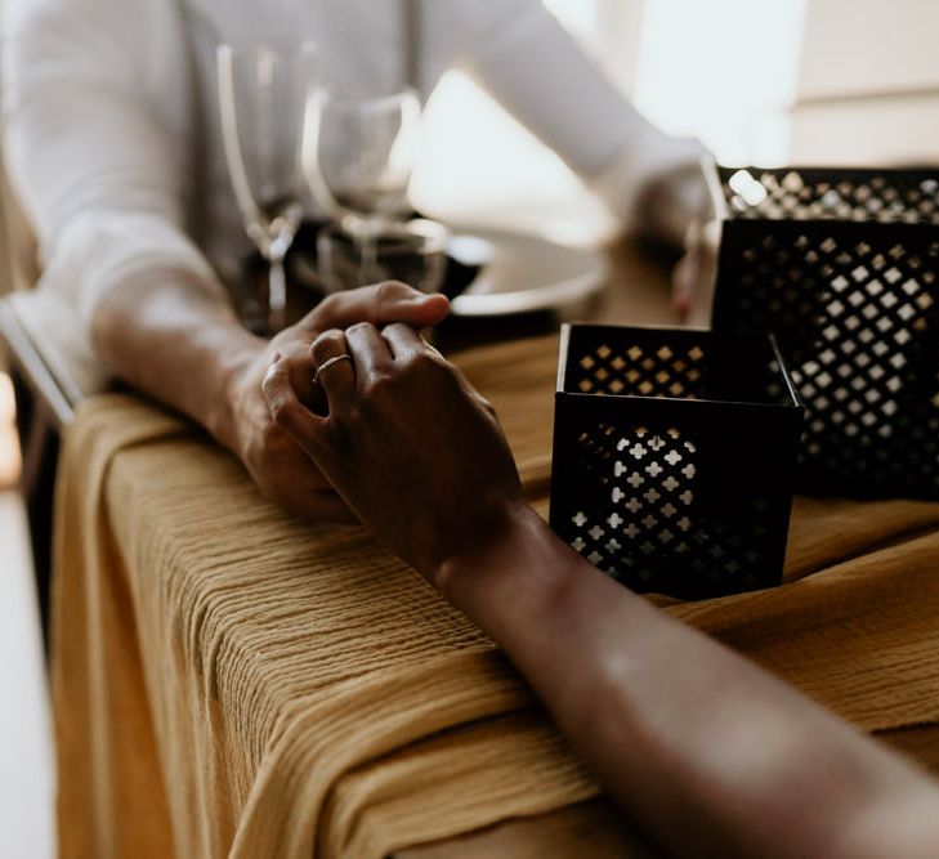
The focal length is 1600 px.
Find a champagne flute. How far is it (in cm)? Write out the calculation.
Location: (268, 150)
Edges: (263, 44), (271, 332)
Span in the image = √((271 - 263)² + (332 - 44)²) = 288 px
Actual span ≈ 19.1 cm
Depth = focal length × actual span / span in the image = 1600 × 19.1 / 288 = 106.1 cm
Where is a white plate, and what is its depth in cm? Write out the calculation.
Location: (523, 273)
Edges: (451, 254), (608, 276)
Span in the image = √((608 - 451)² + (276 - 254)²) = 159 px
Actual span ≈ 11.4 cm
Depth = focal length × actual span / span in the image = 1600 × 11.4 / 159 = 114.7 cm
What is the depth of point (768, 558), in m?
0.753
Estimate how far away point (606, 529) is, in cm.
75.6
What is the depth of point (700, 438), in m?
0.735
